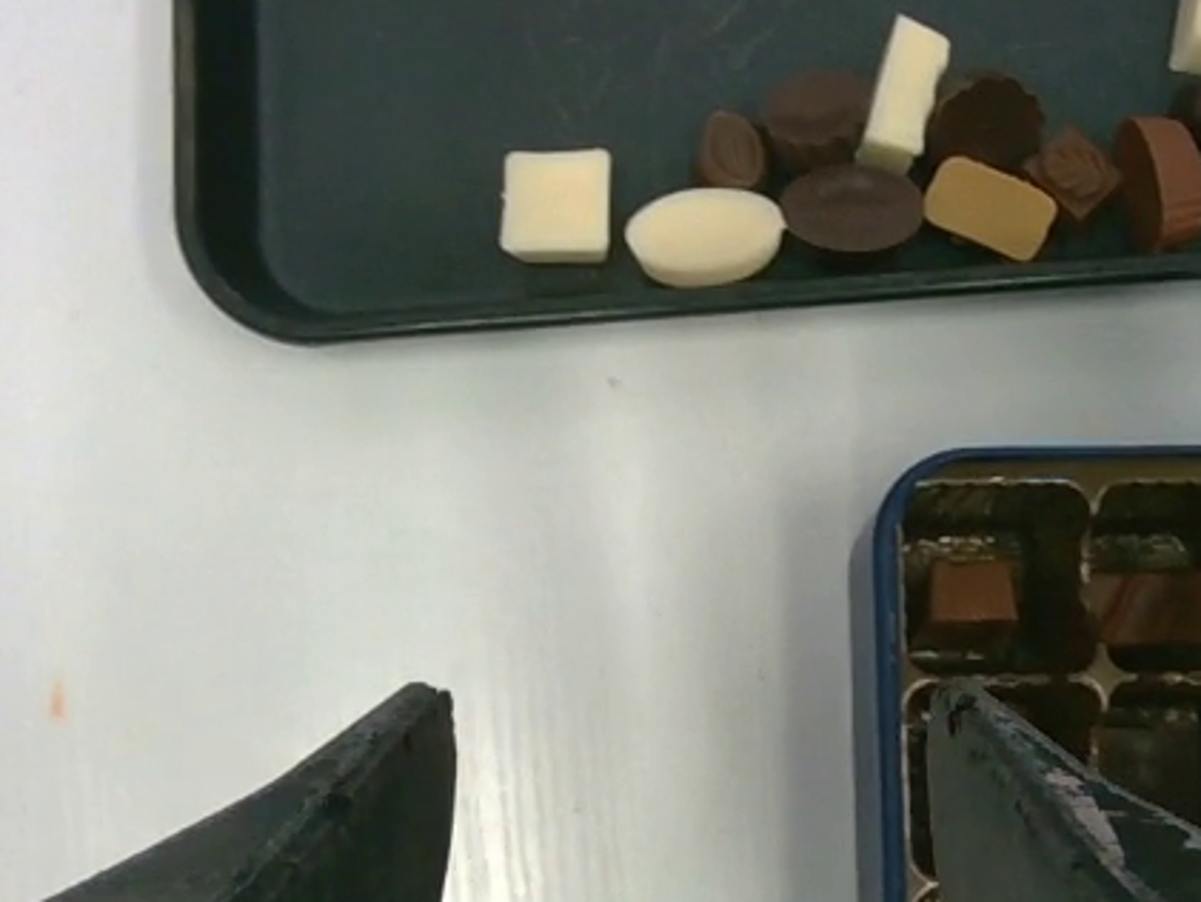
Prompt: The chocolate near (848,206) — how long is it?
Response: The physical length of the chocolate near (848,206) comes to roughly 36 millimetres.

